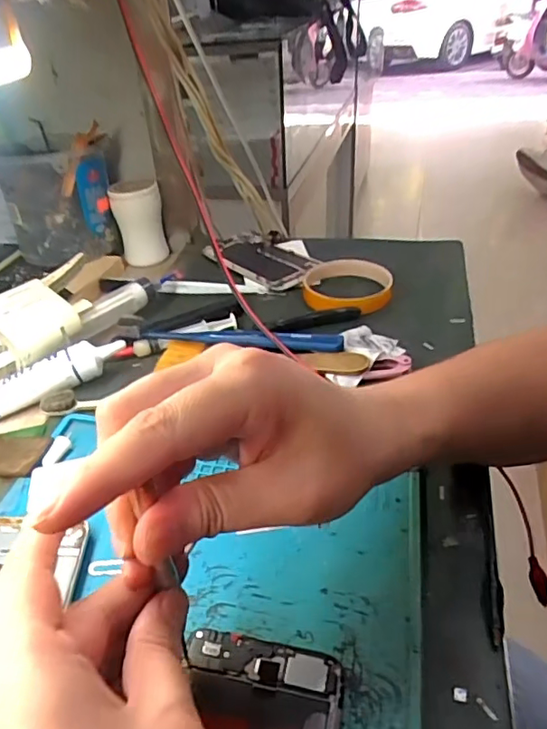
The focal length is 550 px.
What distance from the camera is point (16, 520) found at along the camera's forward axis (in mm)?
304

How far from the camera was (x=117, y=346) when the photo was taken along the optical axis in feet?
1.416

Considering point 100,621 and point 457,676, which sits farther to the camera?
point 457,676

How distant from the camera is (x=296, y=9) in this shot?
146.2 cm

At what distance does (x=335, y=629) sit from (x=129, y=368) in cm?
27.5

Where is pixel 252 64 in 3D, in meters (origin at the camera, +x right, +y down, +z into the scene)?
(-0.045, -0.596, 1.133)

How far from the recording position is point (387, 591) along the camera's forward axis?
27.0 centimetres

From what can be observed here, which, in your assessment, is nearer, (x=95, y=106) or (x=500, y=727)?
(x=500, y=727)

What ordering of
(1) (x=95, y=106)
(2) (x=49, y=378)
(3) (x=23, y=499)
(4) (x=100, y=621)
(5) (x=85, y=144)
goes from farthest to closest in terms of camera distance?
(1) (x=95, y=106), (5) (x=85, y=144), (2) (x=49, y=378), (3) (x=23, y=499), (4) (x=100, y=621)

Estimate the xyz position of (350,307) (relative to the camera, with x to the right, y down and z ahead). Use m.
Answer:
(0.066, -0.048, 0.488)

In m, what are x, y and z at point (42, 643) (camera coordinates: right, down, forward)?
(-0.065, 0.079, 0.146)

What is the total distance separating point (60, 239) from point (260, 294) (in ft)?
0.728

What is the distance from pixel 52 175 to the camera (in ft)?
1.775

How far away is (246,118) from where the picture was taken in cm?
112.3

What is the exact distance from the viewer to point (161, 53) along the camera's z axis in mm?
469

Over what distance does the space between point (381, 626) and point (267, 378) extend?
14.5 cm

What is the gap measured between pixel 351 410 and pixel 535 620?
3.469ft

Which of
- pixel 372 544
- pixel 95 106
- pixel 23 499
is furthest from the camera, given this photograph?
pixel 95 106

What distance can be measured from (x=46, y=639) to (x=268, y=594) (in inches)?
5.62

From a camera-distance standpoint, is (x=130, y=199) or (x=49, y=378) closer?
(x=49, y=378)

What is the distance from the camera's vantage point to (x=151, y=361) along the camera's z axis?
1.499 feet

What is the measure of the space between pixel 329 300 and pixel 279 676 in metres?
0.327

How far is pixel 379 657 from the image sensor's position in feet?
0.792
